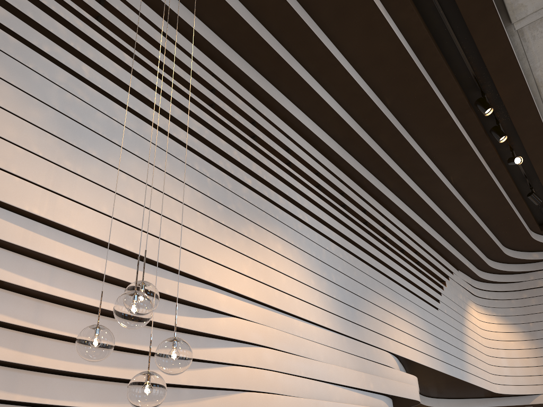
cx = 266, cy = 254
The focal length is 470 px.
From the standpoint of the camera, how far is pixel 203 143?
397 cm

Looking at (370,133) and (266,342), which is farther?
(370,133)

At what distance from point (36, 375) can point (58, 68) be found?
186cm

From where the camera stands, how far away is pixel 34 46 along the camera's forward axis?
2829mm

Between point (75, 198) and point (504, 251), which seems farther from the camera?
point (504, 251)

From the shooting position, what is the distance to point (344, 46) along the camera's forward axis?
5.07m

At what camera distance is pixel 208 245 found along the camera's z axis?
3547 mm

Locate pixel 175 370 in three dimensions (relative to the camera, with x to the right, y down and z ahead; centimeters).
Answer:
(-39, 51, 204)

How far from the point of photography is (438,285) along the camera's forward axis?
8.20 m

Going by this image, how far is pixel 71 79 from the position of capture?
9.71 feet

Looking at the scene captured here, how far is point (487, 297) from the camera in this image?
32.8 ft

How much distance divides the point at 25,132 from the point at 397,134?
15.7 feet

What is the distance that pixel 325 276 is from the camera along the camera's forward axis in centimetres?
487

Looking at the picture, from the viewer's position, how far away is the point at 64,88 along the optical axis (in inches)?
114

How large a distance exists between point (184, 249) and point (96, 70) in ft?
4.51

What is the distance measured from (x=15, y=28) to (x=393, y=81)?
13.6ft

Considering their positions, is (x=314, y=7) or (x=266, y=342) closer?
(x=266, y=342)

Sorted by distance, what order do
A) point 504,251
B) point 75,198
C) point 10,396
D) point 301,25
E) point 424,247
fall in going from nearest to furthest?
point 10,396
point 75,198
point 301,25
point 424,247
point 504,251

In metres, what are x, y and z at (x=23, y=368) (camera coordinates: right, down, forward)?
(-1.37, 0.64, 2.64)

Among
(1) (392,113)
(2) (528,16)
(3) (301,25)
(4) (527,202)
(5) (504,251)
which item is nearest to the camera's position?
(3) (301,25)

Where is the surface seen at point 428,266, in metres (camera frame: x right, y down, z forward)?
(2.77, 0.21, 7.97)

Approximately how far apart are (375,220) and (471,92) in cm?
208

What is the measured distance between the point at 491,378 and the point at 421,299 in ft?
10.2
